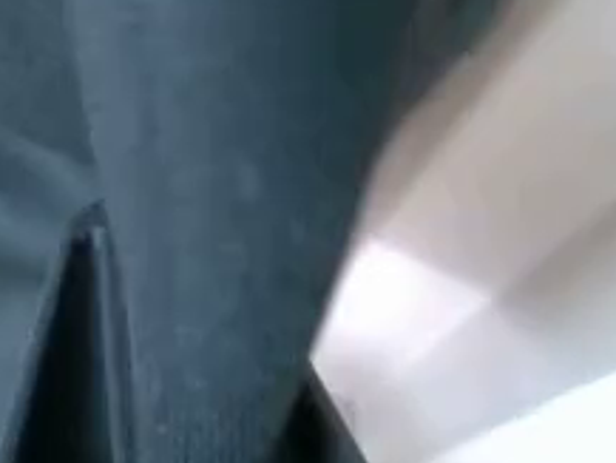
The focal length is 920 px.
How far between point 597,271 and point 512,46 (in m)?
0.203

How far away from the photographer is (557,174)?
2.642ft

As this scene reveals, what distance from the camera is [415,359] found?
3.641 feet

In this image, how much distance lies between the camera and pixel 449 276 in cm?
98.8

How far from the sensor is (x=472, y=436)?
3.598ft

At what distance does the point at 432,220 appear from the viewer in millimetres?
954

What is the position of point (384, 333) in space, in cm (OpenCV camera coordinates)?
(8.4, 12.2, 113.6)

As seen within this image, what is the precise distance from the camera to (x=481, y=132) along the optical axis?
844 millimetres

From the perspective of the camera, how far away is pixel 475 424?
1.079m

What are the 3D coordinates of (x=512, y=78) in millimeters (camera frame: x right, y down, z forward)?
(154, -120, 787)

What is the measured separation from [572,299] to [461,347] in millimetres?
193

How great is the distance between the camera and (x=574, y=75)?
73.9 centimetres

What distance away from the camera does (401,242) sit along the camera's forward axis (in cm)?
101.0

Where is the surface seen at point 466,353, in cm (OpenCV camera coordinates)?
(16.1, 13.1, 103.8)
